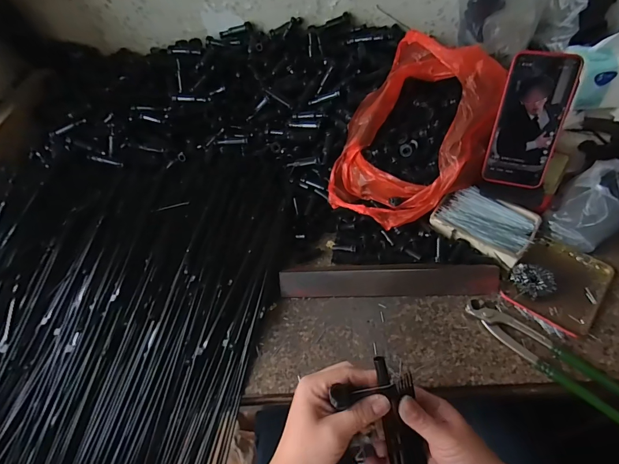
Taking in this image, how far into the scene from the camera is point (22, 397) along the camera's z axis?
431 mm

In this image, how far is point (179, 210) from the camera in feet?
1.802

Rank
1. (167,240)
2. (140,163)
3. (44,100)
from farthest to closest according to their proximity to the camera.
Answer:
1. (44,100)
2. (140,163)
3. (167,240)

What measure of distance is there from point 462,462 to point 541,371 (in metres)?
0.157

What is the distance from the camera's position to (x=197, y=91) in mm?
698

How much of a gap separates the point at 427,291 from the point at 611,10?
1.971 feet

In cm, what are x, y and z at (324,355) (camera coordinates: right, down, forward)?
(1.9, 15.2, 43.5)

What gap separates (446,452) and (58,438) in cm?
40.1

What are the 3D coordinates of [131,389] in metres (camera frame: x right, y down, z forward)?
(-0.205, 0.182, 0.421)

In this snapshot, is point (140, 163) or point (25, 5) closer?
point (140, 163)

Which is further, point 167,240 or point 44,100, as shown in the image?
point 44,100

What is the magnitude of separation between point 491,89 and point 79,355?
63.2 cm

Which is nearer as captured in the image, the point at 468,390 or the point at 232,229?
the point at 468,390

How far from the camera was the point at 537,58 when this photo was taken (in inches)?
16.19

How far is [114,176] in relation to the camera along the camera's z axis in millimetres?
600

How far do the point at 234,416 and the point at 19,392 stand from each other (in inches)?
10.04

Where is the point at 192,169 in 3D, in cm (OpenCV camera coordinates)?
(-19.4, -10.4, 60.3)

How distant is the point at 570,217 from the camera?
443mm

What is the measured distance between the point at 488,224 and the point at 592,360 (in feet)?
0.642

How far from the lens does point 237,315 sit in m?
0.464

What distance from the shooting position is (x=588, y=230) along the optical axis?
0.447 metres

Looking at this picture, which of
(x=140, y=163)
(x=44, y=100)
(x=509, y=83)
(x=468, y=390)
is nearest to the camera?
(x=468, y=390)

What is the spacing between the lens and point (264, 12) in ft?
2.297
